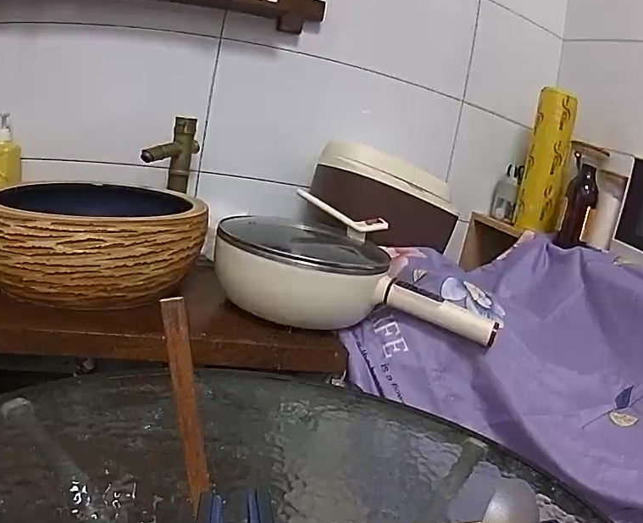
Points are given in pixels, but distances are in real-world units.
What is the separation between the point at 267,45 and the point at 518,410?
2.805 ft

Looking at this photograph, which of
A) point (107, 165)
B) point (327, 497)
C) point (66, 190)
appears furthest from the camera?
point (107, 165)

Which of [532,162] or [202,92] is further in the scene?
[532,162]

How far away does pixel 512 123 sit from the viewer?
50.83 inches

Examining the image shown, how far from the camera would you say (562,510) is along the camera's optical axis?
0.47 metres

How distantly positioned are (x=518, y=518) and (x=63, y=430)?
0.41m

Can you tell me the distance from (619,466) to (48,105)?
3.916 feet

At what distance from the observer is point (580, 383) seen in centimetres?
78.0

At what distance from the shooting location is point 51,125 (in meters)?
0.95

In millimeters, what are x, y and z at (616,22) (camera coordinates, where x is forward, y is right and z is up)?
(1084, 769, 650)

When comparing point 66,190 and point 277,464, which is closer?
point 277,464

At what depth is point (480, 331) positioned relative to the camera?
0.74 m

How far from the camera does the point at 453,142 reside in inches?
49.34

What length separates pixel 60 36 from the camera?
90.5 centimetres

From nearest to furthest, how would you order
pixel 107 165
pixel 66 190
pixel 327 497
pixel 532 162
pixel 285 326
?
pixel 327 497, pixel 285 326, pixel 66 190, pixel 107 165, pixel 532 162

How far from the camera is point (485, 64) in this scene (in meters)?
1.22

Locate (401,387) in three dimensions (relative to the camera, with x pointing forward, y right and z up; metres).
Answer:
(0.767, 0.123, -0.186)

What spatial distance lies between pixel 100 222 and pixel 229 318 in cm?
24.9

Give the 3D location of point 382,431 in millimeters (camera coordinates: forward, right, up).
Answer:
(562, 72, -187)

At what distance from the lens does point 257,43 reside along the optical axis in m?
1.05

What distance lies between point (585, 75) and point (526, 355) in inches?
33.82

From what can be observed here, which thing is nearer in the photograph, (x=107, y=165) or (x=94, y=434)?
(x=94, y=434)

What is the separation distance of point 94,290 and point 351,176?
510 millimetres
